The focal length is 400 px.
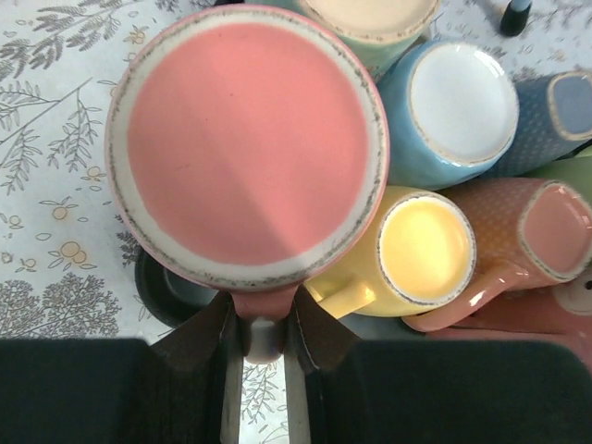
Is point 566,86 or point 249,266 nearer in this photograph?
point 249,266

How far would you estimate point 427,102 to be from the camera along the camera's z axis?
0.22m

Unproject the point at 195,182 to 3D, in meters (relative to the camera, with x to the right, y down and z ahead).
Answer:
(-0.020, -0.008, 0.079)

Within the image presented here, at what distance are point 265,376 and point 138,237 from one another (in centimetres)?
22.0

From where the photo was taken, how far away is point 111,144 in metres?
0.08

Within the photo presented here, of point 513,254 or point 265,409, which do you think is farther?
point 265,409

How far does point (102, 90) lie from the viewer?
25.8 cm

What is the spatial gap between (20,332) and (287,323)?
8.32 inches

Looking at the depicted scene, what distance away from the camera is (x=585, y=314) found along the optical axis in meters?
0.22

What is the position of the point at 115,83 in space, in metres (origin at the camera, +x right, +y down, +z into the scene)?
(-0.122, -0.093, 0.260)

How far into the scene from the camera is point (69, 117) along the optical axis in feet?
0.82

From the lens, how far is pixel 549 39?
0.37 meters

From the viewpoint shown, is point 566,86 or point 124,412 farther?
point 566,86

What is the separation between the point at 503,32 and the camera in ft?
1.14

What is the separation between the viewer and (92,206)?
0.25 m

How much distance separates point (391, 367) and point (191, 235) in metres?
0.06

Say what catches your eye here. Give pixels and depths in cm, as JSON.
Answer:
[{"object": "pink glazed ceramic mug", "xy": [248, 148], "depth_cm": 8.0}]

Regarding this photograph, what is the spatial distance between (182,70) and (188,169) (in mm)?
19
